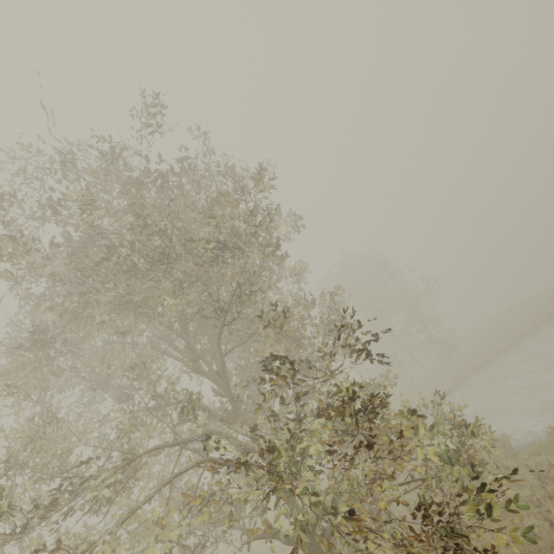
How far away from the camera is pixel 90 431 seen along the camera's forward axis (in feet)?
26.5

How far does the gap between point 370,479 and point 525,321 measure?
106 ft

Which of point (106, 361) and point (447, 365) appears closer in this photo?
point (106, 361)

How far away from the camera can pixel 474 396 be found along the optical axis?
1966 centimetres

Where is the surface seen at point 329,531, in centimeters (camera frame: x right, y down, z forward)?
(123, 597, 649)

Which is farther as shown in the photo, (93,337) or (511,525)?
(511,525)

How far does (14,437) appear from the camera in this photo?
5.50 meters

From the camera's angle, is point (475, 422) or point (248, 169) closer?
point (475, 422)

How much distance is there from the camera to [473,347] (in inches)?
1168

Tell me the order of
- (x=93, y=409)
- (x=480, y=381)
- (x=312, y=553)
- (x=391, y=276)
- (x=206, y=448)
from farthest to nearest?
(x=391, y=276), (x=480, y=381), (x=93, y=409), (x=312, y=553), (x=206, y=448)

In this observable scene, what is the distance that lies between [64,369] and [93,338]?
1.82m

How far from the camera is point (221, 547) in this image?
77.5 ft

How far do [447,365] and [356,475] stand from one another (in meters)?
35.0

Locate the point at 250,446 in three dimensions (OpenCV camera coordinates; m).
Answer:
(-0.60, 3.86, 6.32)

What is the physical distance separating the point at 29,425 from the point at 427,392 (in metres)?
28.7

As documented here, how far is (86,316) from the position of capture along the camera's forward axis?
6551 millimetres

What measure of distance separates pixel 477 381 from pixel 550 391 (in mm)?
8463

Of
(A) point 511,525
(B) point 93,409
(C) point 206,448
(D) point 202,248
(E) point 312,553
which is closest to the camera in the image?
(C) point 206,448

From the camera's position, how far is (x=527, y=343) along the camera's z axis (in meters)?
22.6

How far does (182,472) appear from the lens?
5.73m

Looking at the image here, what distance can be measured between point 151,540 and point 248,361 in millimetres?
6397
